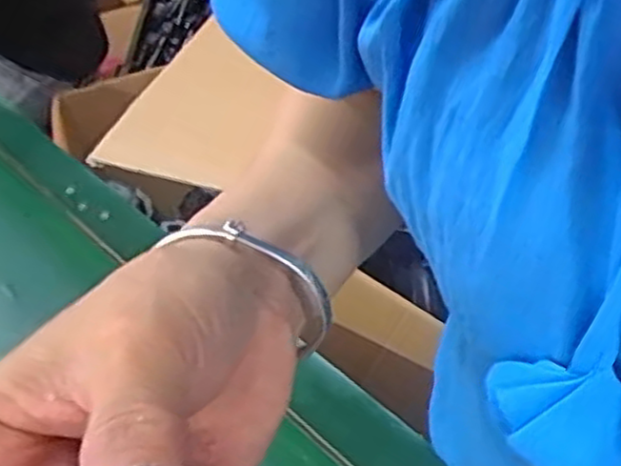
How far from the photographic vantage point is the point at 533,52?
16.7 centimetres

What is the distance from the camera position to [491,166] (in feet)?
0.602

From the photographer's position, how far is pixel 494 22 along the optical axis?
0.563 ft

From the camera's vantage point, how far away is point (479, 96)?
7.09 inches

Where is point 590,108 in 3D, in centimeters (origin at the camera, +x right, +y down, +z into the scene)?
(6.8, -3.1, 16.1)

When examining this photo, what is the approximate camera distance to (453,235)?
206mm

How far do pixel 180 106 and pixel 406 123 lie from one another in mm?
602

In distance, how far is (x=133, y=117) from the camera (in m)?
0.760

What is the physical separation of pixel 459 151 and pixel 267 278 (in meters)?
0.077

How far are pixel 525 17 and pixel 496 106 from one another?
2.3 cm

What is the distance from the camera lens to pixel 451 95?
18.7 cm

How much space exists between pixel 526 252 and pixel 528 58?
51 millimetres

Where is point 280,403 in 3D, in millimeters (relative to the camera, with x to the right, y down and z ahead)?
(-7, 52, 217)

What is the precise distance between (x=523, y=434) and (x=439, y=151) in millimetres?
87

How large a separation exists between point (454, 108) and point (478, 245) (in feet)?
0.129

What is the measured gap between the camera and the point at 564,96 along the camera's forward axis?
16.3 centimetres

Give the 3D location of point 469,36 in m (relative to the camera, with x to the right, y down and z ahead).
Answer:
(0.041, -0.050, 0.177)

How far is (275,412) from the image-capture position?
0.216m
